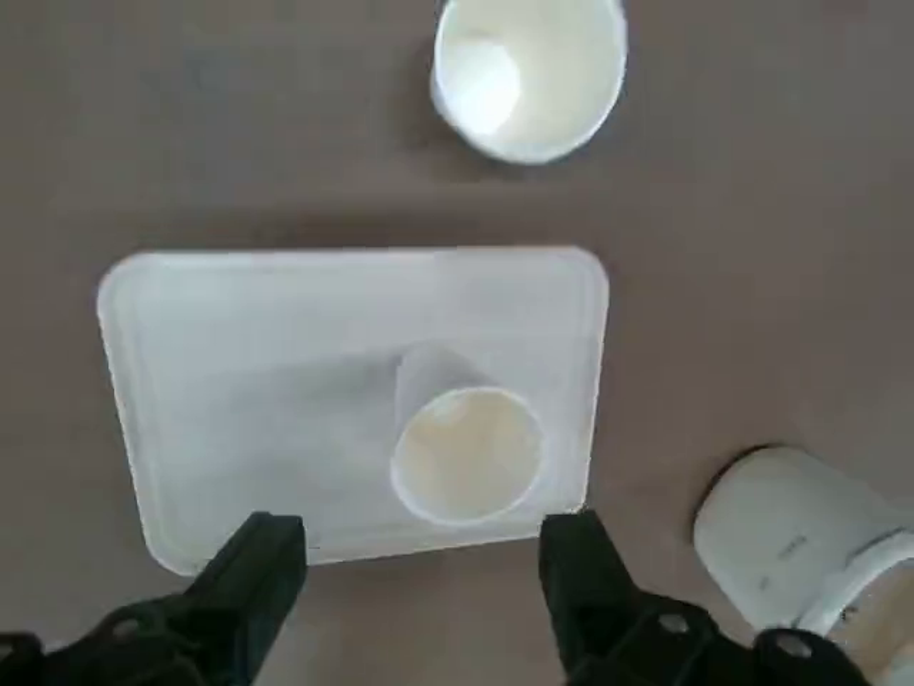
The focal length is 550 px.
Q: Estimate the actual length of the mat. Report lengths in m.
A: approximately 0.307 m
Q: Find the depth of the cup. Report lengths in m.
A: approximately 0.302 m
